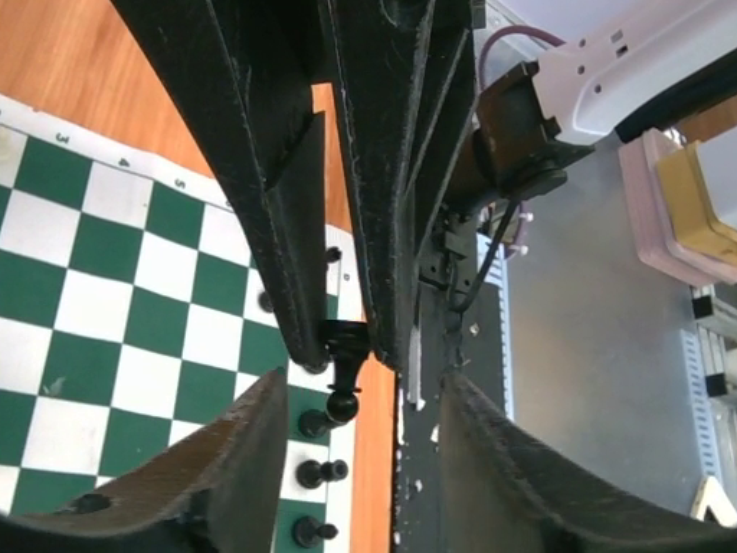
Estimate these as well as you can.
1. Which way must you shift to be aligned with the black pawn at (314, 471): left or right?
left
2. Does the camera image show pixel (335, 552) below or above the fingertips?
Below
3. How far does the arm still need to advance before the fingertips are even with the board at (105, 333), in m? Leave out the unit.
0.132
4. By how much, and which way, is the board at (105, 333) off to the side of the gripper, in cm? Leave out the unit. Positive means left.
+15.0
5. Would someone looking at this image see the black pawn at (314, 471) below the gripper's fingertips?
Yep
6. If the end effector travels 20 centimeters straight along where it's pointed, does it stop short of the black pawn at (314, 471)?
Nope
